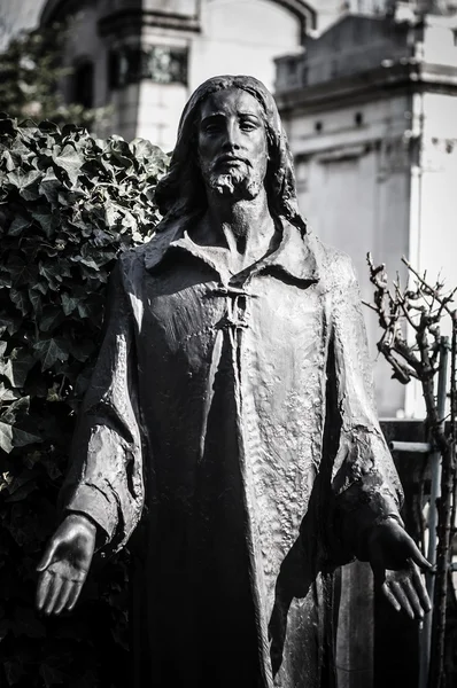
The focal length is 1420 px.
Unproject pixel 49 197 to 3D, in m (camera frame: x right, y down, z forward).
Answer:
(-0.70, -0.57, 5.56)

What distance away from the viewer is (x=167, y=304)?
447cm

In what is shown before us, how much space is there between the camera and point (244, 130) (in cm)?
446

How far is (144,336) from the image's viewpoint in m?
4.47

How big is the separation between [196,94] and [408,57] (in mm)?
17126

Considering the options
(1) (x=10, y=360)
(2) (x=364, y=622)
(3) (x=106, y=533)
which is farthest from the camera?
(2) (x=364, y=622)

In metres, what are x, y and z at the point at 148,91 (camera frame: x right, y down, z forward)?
(-1.53, -4.86, 27.23)

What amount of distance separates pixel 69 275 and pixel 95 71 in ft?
79.5

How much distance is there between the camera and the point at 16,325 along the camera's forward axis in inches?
216

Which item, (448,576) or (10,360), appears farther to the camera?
(448,576)

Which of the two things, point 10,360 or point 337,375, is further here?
point 10,360

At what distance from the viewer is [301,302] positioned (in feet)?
14.7

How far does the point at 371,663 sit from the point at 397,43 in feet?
52.0

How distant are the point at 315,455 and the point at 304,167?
750 inches

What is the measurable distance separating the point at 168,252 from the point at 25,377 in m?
1.20

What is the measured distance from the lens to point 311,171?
76.0 feet

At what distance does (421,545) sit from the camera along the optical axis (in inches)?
278

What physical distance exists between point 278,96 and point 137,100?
4.72m

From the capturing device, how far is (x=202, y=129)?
4.50 metres

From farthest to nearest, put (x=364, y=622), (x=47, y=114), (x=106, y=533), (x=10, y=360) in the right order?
(x=47, y=114) > (x=364, y=622) > (x=10, y=360) > (x=106, y=533)

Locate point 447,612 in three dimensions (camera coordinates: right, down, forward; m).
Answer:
(1.11, 1.37, 7.20)

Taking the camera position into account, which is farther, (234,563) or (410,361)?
(410,361)

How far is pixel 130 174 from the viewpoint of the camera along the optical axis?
6.00 metres
